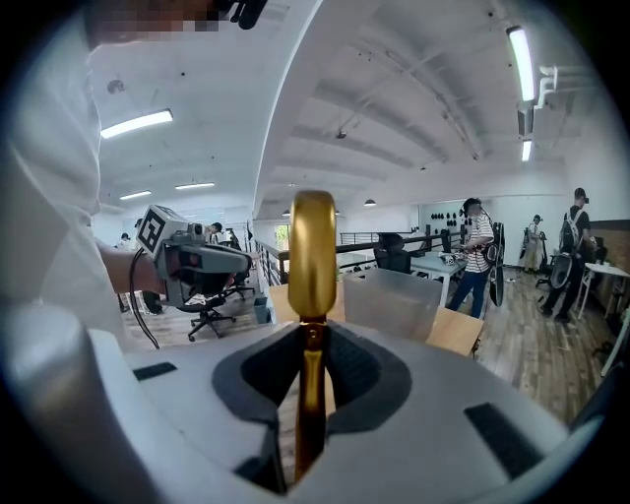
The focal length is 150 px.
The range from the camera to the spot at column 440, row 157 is 11.6 feet.
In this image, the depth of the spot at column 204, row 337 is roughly 4.9 feet.
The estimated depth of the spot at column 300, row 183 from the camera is 19.1 feet.
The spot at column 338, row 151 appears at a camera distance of 13.0 feet.
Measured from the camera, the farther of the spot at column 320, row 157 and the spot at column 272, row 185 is the spot at column 272, row 185.
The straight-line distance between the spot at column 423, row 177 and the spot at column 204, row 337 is 25.7 feet.
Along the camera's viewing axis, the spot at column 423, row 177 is 16.0 feet out.
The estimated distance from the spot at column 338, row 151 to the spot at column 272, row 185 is 9.3 feet.
